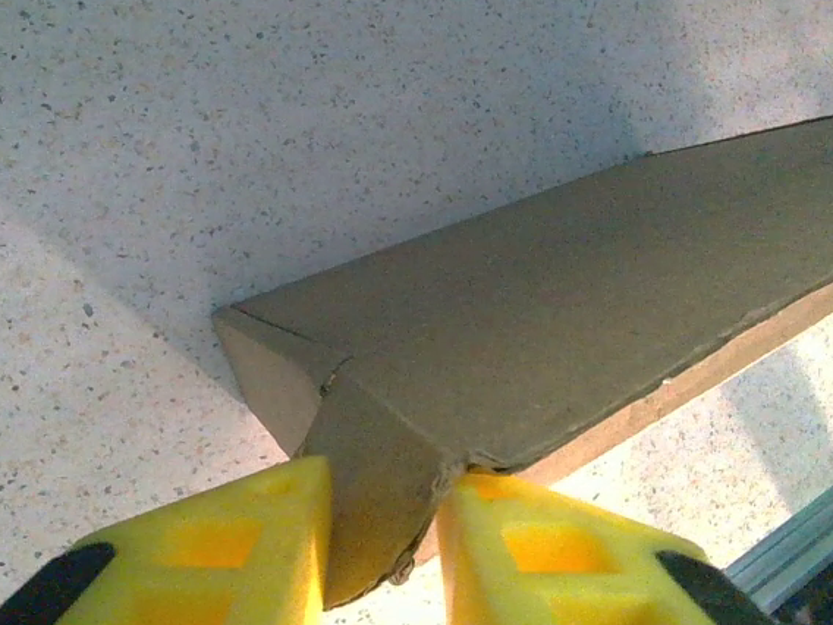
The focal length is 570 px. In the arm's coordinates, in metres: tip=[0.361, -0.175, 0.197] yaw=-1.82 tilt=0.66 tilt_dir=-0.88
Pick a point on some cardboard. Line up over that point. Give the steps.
Cardboard: at (478, 342)
Where the gripper would land: (379, 486)
Offset right in the picture ≈ 0.033 m
Offset up in the picture ≈ 0.022 m
Picture right, in the arm's axes = (cos(yaw), sin(yaw)) = (cos(-1.82), sin(-1.82)) = (-0.247, -0.969)
Picture up, in the arm's axes = (-sin(yaw), cos(yaw)) = (0.969, -0.247)
Move = offset right × picture right + offset up × picture up = 0.033 × (-0.247, -0.969) + 0.022 × (0.969, -0.247) = (0.013, -0.037) m
Goal = tip + move = (0.361, -0.175) + (0.013, -0.037) = (0.374, -0.212) m
Length of the move = √(0.013² + (-0.037)²) = 0.039 m
Already lined up (within 0.02 m)? 0.039 ≥ 0.02, so no
